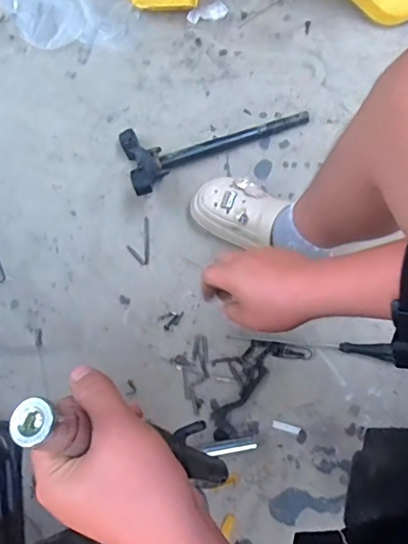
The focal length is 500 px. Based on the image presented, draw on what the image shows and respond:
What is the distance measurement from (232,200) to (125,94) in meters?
0.370

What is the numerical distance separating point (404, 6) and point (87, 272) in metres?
0.836

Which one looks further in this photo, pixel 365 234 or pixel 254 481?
pixel 254 481

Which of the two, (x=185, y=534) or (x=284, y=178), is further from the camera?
(x=284, y=178)

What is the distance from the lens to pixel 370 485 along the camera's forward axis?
0.700 metres

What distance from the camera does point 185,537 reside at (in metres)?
0.272

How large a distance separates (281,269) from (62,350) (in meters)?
0.575

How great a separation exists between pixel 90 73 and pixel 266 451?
2.762 ft

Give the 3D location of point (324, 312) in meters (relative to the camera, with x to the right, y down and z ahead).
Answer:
(0.105, 0.035, 0.437)

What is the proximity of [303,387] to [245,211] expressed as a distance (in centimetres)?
32.0

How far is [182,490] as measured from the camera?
289mm

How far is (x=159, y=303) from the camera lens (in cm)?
92.3

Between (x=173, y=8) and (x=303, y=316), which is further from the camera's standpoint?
(x=173, y=8)

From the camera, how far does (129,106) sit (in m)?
1.047

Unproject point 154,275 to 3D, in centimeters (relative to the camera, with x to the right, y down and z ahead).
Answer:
(-9.2, 0.7, 93.5)

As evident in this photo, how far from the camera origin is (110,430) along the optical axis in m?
0.290

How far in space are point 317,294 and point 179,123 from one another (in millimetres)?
675

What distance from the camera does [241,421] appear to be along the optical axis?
33.38 inches

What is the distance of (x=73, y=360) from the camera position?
2.932 ft

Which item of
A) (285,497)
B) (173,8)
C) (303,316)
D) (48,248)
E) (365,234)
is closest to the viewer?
(303,316)

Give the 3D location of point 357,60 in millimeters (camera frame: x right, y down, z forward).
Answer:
(314, -433, 1023)

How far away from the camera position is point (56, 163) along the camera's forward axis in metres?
1.019

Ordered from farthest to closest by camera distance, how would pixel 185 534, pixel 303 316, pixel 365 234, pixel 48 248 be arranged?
pixel 48 248 > pixel 365 234 > pixel 303 316 > pixel 185 534
